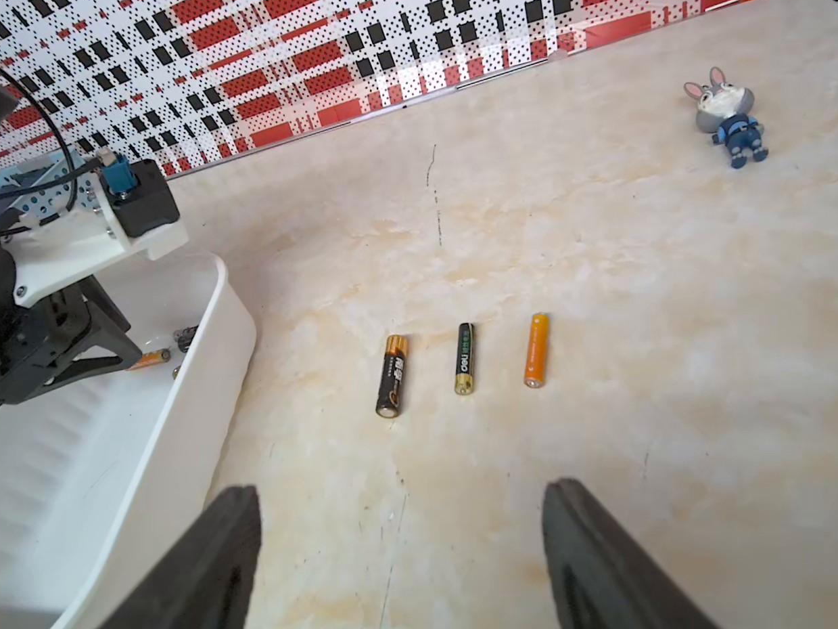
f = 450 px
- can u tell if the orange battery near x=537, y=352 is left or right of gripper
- Right, I think.
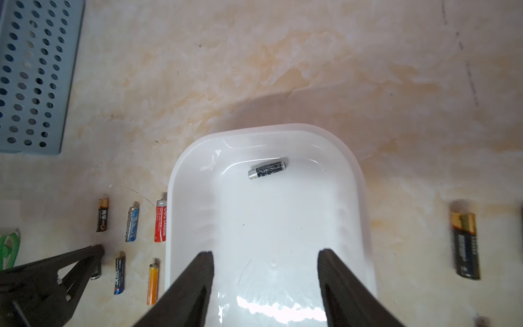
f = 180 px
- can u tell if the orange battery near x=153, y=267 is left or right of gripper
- Left, I think.
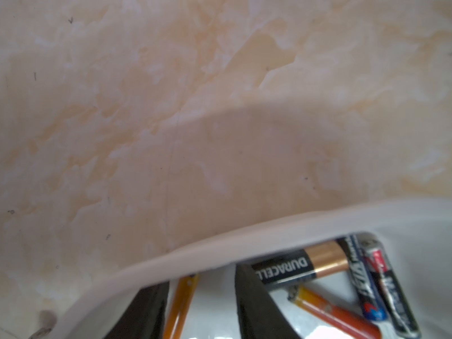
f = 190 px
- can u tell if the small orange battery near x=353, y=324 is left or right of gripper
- Right, I think.
